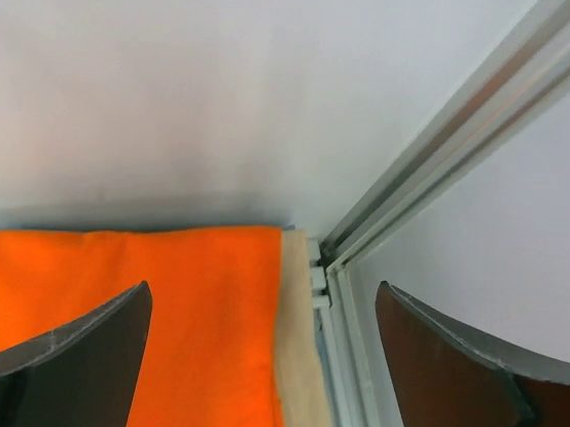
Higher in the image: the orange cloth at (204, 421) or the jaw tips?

The jaw tips.

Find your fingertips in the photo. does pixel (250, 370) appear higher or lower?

Lower.

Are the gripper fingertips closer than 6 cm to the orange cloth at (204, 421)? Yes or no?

No.

